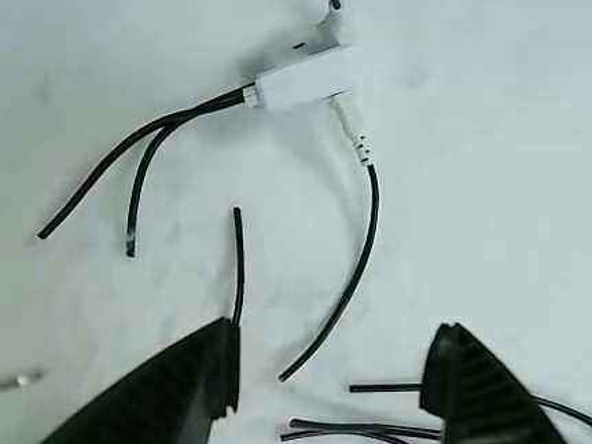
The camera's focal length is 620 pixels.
Please give distance of pixel <482, 320> from pixel <305, 161>.
[A] 4.5 cm
[B] 21.5 cm
[C] 7.5 cm
[D] 12.7 cm
D

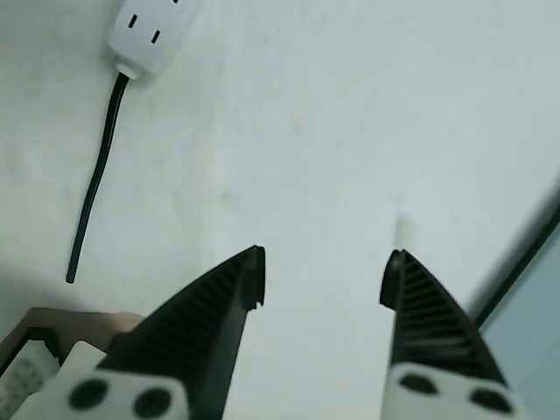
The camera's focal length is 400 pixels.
Please give distance of pixel <539, 23> from pixel <233, 97>.
[A] 12.3 cm
[B] 18.4 cm
[C] 41.4 cm
[D] 27.6 cm
B

